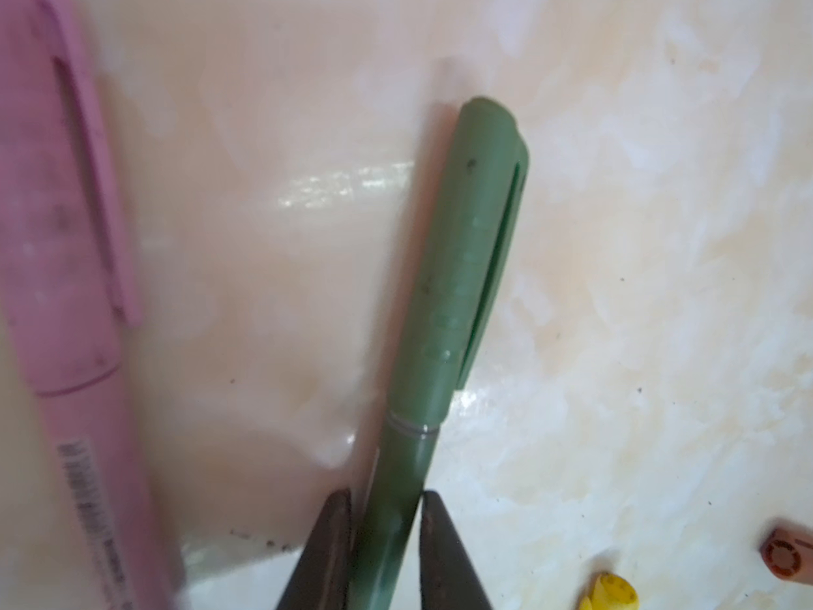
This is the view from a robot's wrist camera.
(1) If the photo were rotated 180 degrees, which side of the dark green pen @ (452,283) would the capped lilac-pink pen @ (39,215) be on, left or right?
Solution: right
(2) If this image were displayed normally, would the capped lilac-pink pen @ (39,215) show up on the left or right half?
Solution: left
